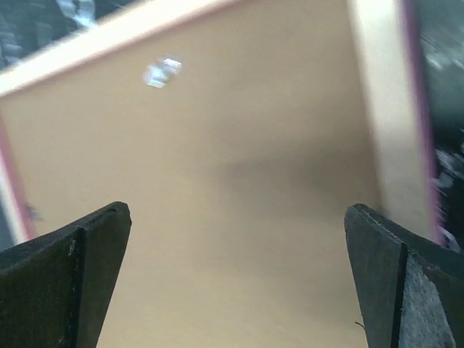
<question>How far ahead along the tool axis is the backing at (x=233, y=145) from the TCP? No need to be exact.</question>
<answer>58 mm</answer>
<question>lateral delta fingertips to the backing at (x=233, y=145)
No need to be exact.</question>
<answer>left by 3 mm</answer>
